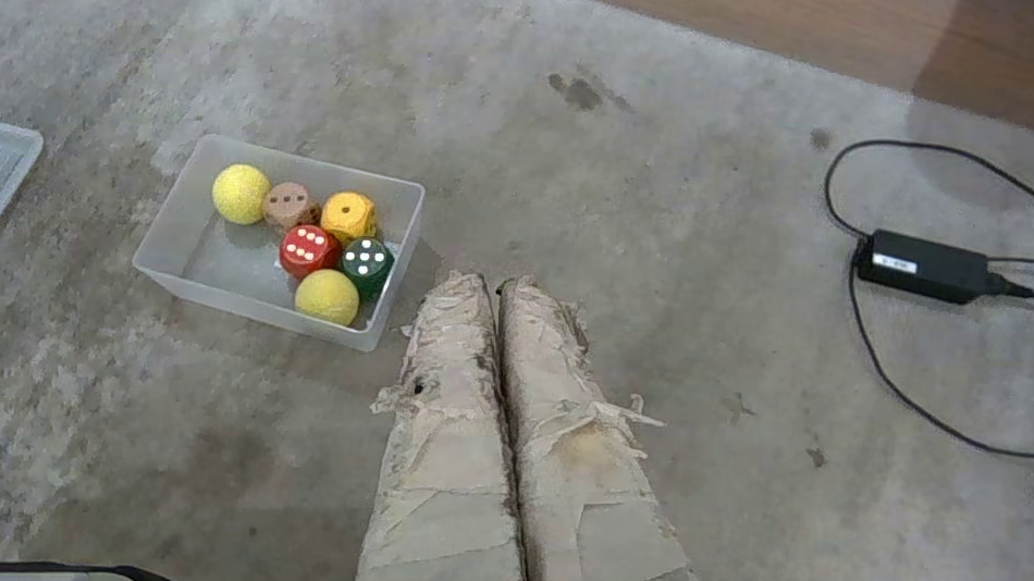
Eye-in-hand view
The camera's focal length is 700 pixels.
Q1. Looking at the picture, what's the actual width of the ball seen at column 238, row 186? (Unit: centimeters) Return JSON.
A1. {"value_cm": 6.0}

